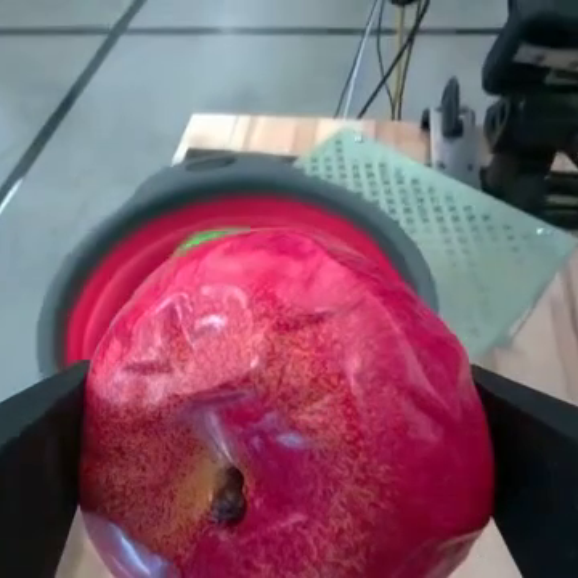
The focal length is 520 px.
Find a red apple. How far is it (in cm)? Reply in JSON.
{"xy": [283, 408], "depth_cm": 7.7}
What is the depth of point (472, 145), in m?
0.577
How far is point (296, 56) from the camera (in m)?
2.499
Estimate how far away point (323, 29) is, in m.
2.634
